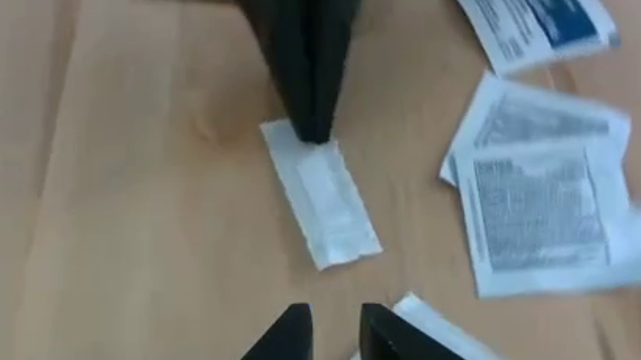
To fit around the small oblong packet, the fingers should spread 22 millimetres.
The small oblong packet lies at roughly 168 millimetres from the camera.
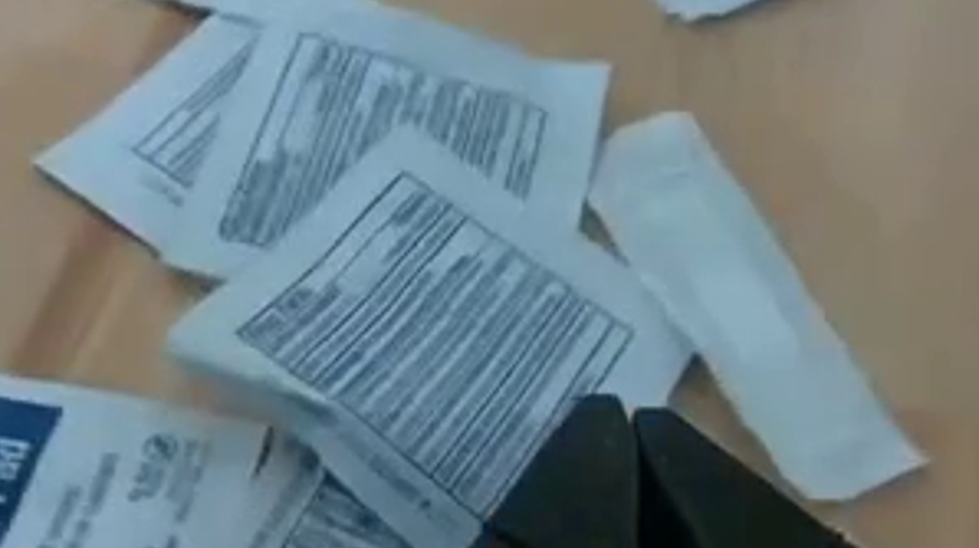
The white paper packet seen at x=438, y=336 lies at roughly 132 millimetres from the camera.
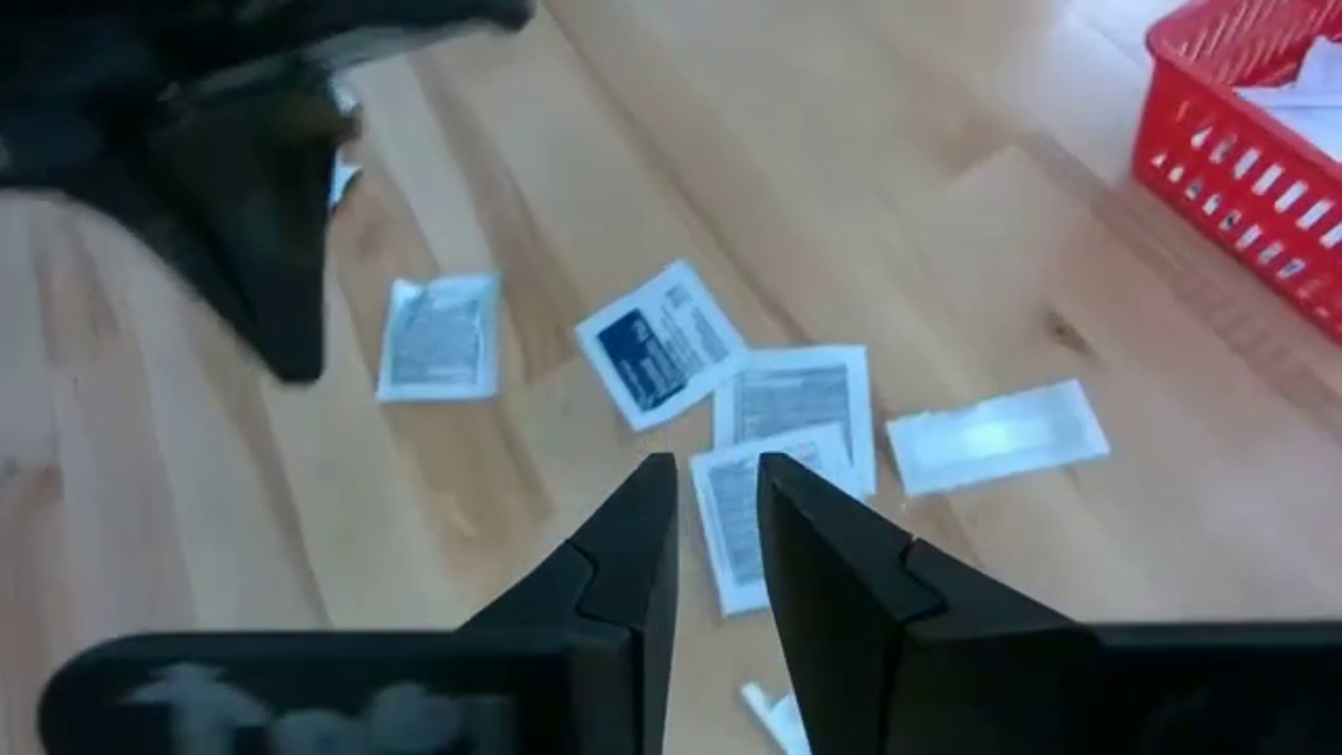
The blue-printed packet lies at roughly 243 millimetres from the camera.
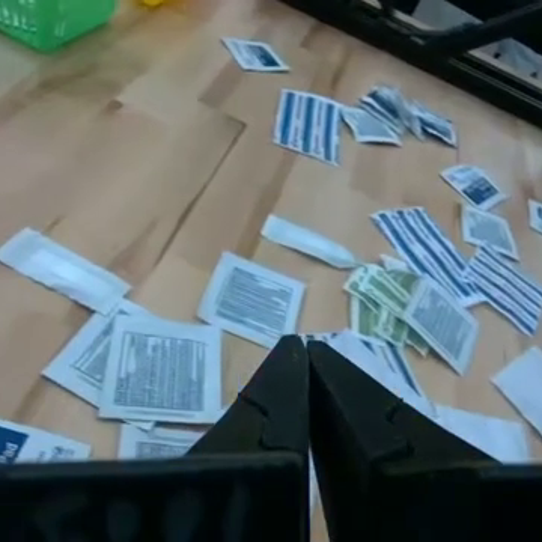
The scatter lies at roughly 214 millimetres from the camera.
